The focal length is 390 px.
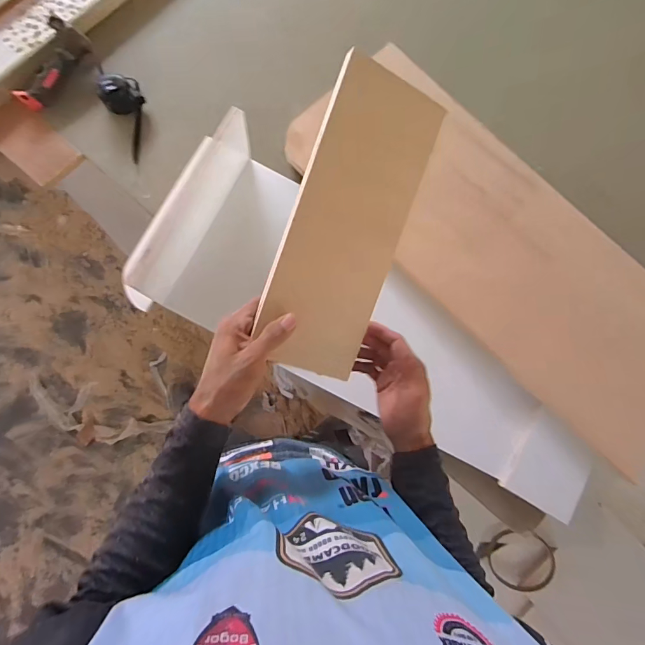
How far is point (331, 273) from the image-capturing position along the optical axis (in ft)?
1.411

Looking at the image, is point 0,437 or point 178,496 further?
point 0,437

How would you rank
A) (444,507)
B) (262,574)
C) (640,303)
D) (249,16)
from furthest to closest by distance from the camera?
(249,16) > (640,303) > (444,507) > (262,574)

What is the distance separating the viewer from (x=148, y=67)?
28.41 inches

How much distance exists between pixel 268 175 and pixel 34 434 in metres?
1.241

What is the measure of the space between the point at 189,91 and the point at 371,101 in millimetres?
525

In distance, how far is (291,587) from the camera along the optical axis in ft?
0.877

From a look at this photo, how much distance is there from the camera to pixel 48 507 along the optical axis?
1.273 meters

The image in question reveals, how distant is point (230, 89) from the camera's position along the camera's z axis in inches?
30.45

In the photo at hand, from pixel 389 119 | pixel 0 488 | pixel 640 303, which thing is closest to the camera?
pixel 389 119

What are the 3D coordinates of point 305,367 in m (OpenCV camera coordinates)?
(-0.019, 0.050, 0.434)

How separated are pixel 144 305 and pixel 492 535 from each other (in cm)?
101.8

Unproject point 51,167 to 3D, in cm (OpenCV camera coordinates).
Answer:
(-47.0, -26.9, 68.0)

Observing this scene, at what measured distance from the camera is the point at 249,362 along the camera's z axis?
38.4 centimetres

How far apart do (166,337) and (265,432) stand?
48.5cm

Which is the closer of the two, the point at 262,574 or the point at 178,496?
the point at 262,574

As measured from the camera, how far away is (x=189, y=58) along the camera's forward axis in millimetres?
756

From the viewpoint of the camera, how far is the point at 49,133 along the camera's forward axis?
27.19 inches

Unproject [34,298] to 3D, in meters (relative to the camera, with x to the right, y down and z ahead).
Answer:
(-1.003, -0.085, 1.364)

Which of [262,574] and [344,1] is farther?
[344,1]

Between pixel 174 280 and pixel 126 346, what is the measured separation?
34.50 inches

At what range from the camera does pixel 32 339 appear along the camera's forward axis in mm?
1331

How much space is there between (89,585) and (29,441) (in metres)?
1.201
